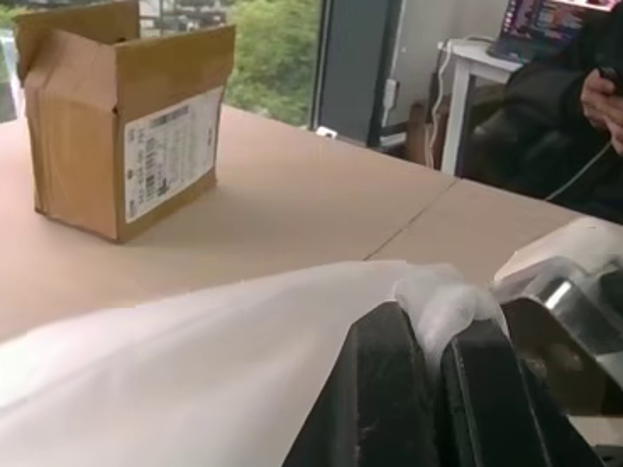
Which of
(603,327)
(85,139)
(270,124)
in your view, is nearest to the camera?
(603,327)

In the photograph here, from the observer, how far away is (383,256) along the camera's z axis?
0.50 m

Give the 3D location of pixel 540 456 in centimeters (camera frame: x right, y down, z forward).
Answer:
(2.2, 2.1, 6.1)

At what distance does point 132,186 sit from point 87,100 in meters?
0.06

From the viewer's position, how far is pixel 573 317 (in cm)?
14.1

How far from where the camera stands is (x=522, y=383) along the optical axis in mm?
70

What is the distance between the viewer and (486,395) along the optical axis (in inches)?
2.67

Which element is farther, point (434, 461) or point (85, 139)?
point (85, 139)

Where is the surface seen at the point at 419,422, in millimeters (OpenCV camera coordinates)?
(11, 19, 65)

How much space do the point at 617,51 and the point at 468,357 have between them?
111.6 centimetres

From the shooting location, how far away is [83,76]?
435 millimetres

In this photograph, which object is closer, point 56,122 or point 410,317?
point 410,317

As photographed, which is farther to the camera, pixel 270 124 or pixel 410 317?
pixel 270 124

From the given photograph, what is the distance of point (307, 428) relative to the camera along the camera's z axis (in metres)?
0.07

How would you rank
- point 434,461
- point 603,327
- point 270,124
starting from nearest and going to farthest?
point 434,461
point 603,327
point 270,124

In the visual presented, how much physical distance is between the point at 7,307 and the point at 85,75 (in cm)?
15.1

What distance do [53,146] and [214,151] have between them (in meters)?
0.14

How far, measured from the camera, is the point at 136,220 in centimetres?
48.5

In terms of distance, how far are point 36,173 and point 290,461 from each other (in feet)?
1.54

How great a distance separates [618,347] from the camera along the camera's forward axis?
13.7cm

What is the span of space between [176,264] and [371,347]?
40.1cm

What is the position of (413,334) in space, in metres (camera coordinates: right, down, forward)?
(0.013, 0.013, 0.082)

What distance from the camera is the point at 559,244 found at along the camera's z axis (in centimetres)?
15.3
